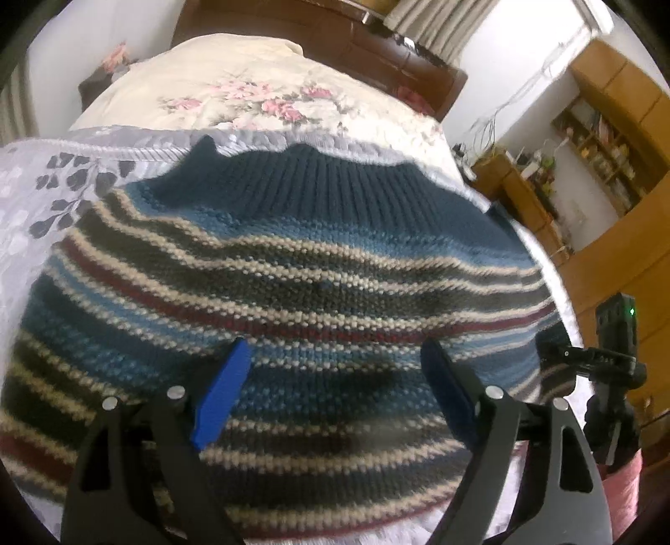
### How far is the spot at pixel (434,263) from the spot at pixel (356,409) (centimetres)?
10.9

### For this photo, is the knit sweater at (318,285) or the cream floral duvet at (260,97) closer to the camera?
knit sweater

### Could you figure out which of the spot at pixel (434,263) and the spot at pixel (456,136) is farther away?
spot at pixel (456,136)

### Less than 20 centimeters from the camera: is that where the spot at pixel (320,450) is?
yes

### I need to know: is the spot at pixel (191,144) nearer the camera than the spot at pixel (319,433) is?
no

